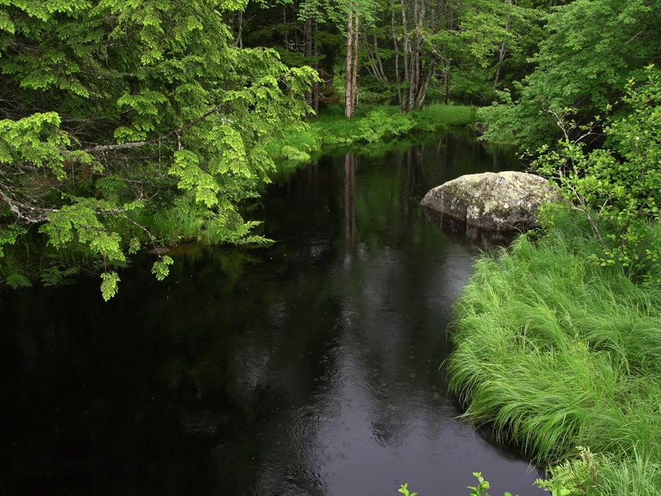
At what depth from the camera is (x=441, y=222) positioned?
47.9ft

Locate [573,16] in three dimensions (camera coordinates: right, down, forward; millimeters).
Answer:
(6422, -6131, 14424)

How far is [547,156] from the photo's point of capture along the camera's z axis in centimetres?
880

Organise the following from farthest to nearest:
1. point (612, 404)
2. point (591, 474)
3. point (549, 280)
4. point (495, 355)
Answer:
point (549, 280), point (495, 355), point (612, 404), point (591, 474)

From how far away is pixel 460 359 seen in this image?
7.23 meters

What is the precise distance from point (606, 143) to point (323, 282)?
7.39m

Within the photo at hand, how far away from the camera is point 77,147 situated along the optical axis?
8064 millimetres

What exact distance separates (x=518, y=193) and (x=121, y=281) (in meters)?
9.58

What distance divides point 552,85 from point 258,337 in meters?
11.0

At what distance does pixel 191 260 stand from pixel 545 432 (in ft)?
26.9

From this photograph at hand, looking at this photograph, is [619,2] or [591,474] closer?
[591,474]

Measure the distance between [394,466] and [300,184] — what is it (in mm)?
14453

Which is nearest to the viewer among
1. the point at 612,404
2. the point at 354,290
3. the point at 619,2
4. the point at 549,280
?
the point at 612,404

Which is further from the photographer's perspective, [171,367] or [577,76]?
[577,76]

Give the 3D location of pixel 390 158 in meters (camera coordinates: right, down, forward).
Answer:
(2.70, -4.00, 24.40)

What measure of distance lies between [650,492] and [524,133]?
1247 cm

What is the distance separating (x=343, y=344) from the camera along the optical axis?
8.18 metres

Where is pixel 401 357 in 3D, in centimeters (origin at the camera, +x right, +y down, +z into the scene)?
(102, 158, 781)

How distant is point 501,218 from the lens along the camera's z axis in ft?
44.8

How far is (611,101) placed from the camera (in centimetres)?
1487

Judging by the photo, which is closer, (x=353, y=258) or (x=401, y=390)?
(x=401, y=390)

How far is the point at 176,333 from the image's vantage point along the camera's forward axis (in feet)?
28.2

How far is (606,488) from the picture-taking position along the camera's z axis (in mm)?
4704
